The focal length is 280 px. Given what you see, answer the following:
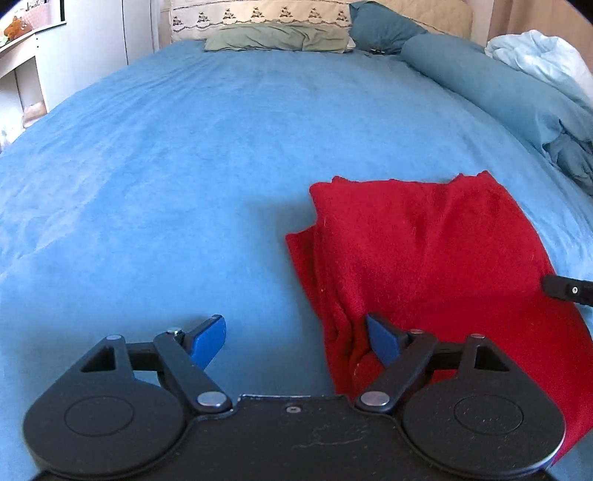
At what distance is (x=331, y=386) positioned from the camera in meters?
0.13

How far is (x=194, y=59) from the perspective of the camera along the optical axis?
0.69m

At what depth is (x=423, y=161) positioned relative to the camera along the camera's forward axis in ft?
0.93

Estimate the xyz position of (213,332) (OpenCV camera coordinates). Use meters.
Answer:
(-0.040, 0.036, 0.125)

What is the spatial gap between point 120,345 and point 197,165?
0.672 feet

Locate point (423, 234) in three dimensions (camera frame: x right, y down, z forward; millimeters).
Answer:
(82, -16, 167)

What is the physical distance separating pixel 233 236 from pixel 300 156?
12.4cm

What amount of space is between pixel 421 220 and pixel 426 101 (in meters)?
0.48

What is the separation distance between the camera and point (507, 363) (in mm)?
66

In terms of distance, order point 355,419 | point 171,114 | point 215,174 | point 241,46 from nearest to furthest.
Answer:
point 355,419 < point 215,174 < point 171,114 < point 241,46

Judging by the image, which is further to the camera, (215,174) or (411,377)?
(215,174)

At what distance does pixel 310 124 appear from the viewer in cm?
32.0

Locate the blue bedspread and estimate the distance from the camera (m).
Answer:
(185, 166), 0.240 m

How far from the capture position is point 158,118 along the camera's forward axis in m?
0.33

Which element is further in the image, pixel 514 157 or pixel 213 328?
pixel 514 157

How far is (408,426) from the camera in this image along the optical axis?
4.9 cm

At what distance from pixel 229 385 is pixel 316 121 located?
32.1cm

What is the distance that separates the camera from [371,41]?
3.151ft
